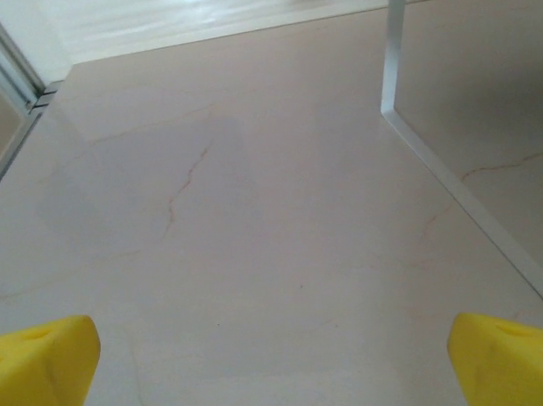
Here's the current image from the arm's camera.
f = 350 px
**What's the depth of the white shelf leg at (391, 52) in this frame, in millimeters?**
Roughly 267 millimetres

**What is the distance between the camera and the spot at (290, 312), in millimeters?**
Roughly 207 millimetres

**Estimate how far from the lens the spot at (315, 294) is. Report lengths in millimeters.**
Roughly 212 millimetres

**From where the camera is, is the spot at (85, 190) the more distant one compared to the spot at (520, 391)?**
Yes

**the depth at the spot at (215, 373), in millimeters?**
Roughly 191 millimetres

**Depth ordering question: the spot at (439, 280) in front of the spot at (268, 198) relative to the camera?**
Yes

